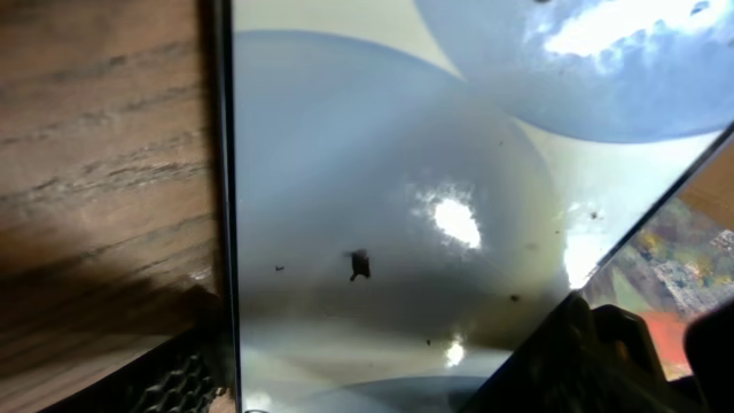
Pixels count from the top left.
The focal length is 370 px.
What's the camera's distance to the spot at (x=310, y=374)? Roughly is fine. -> About 11 centimetres from the camera.
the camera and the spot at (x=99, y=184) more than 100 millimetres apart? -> no
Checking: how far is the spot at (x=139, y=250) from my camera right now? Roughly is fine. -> About 7 centimetres from the camera.
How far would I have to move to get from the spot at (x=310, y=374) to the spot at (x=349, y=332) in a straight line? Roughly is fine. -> About 2 centimetres apart.
